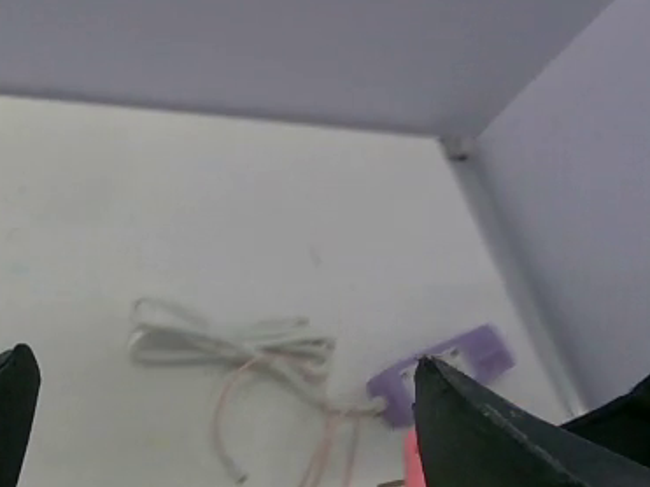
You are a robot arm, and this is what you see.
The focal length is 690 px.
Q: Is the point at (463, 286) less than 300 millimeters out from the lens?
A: No
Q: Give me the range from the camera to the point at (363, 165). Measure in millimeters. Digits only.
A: 782
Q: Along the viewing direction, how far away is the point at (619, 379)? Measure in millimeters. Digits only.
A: 767
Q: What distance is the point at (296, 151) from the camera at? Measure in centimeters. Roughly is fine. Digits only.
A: 74
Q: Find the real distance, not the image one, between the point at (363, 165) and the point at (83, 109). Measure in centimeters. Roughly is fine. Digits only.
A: 31
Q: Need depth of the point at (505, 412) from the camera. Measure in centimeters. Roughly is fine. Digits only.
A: 11
